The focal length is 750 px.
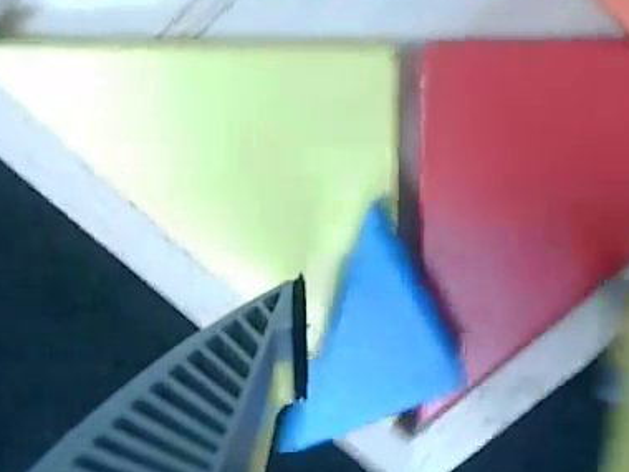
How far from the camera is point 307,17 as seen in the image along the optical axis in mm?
118

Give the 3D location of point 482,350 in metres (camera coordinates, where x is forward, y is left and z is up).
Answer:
(0.138, -0.031, -0.021)

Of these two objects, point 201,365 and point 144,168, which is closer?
point 201,365

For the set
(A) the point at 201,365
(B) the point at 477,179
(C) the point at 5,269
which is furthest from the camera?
(C) the point at 5,269

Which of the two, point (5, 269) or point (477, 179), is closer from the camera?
point (477, 179)

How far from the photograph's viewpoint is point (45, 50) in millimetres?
125

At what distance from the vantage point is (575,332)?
5.35 inches

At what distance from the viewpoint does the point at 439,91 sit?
0.393 ft

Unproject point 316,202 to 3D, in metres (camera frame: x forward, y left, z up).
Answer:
(0.130, 0.000, 0.006)

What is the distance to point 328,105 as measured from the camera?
123 mm

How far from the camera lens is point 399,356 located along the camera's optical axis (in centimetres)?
13.3

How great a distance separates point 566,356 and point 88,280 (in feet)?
0.301

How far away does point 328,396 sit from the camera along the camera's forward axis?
0.452 ft

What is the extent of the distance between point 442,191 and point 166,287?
0.179ft

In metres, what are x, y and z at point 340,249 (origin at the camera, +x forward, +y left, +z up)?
(0.133, -0.005, -0.002)

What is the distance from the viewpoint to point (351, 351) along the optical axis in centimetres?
13.4

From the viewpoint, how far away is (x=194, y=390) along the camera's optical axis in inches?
3.91

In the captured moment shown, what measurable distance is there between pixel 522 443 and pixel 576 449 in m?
0.011

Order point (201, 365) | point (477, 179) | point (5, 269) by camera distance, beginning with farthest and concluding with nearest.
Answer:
point (5, 269) → point (477, 179) → point (201, 365)

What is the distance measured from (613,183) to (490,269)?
0.082 feet

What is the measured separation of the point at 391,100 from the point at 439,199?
0.062ft

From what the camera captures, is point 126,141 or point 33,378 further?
point 33,378

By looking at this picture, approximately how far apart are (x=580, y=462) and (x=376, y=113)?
0.085 meters
